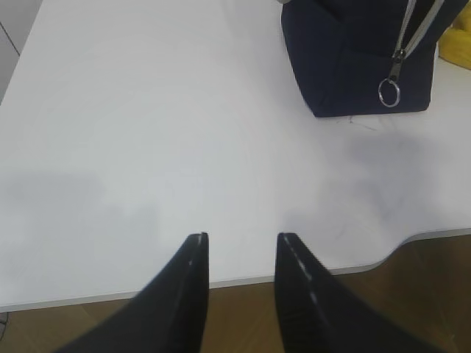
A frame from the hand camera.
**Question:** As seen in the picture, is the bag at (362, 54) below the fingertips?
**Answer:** No.

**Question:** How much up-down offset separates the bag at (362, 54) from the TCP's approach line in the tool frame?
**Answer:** Shift 4.7 cm up to line up.

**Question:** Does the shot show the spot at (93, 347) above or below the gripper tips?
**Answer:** In the shot, the spot at (93, 347) is below the gripper tips.

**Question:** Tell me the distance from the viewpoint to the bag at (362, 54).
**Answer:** The depth is 36.6 cm.

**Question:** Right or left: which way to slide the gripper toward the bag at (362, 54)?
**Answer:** Right for the bag at (362, 54).

